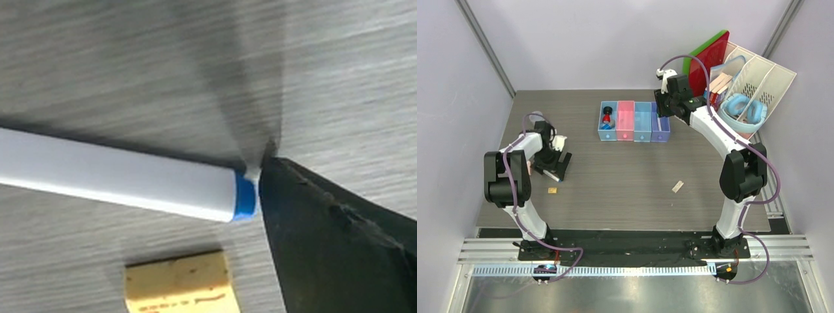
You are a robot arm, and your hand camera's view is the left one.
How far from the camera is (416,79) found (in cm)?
14.2

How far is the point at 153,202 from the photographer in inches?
5.78

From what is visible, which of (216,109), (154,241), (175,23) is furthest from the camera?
(154,241)

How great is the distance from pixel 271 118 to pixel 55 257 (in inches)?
3.23

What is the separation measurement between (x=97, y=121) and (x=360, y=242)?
0.065 metres

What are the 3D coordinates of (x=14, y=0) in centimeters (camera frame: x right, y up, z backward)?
(-3.7, 3.0, -10.9)

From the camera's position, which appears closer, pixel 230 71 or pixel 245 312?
pixel 230 71

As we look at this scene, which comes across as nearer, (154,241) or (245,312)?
(154,241)

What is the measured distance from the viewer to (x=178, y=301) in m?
0.183

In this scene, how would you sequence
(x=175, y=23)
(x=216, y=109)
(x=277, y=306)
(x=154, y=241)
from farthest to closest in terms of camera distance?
(x=277, y=306)
(x=154, y=241)
(x=216, y=109)
(x=175, y=23)

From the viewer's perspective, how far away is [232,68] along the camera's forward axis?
0.431 ft

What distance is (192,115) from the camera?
0.141 meters

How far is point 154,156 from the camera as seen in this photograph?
0.485ft

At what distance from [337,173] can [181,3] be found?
7.1 centimetres

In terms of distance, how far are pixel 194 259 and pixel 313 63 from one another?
0.078 meters

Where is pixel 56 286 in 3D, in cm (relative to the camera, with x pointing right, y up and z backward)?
(-5.0, -4.3, -19.5)

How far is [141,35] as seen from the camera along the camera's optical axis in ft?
0.395

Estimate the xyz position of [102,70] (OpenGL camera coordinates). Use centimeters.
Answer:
(-2.3, 1.9, -12.6)

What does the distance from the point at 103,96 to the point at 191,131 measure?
0.080ft

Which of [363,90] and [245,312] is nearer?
[363,90]

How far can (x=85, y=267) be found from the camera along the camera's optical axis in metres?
0.187

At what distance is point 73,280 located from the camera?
193mm
